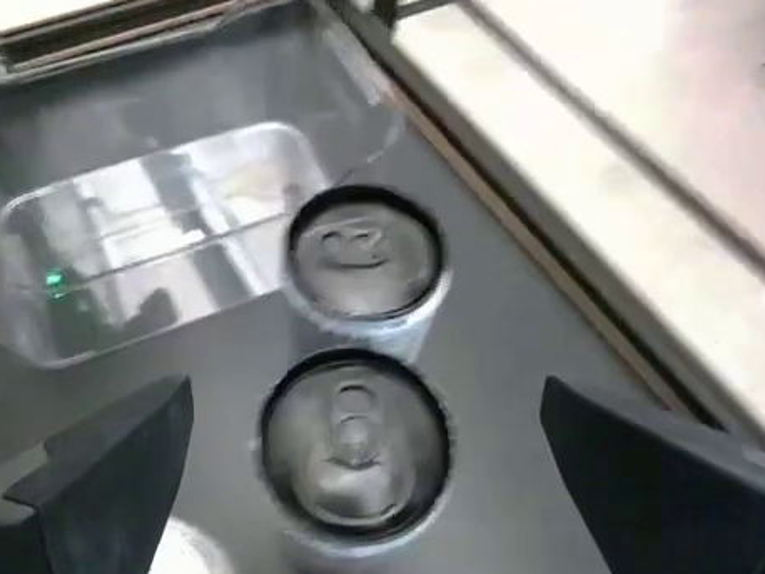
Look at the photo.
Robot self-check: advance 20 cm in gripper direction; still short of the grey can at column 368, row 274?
no
